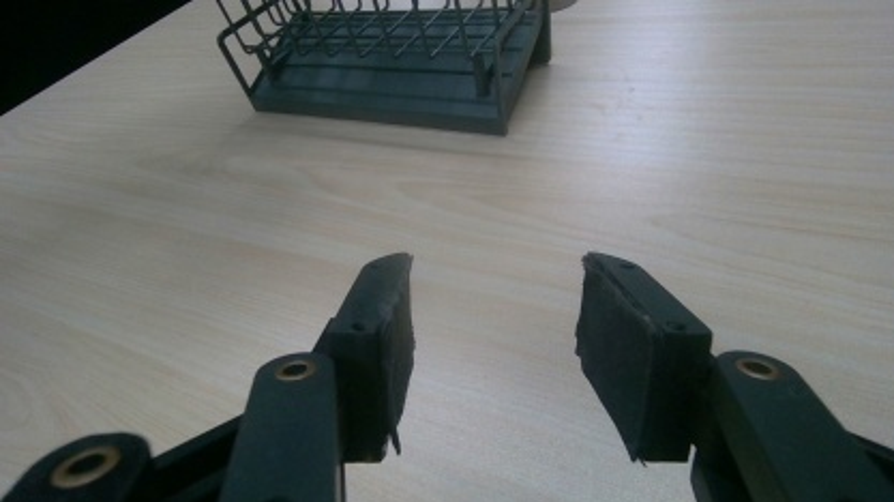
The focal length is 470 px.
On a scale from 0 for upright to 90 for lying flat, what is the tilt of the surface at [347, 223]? 90°.
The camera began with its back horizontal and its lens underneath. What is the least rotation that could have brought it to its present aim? 43°.
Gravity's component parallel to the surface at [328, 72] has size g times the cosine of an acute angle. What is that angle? 72°.
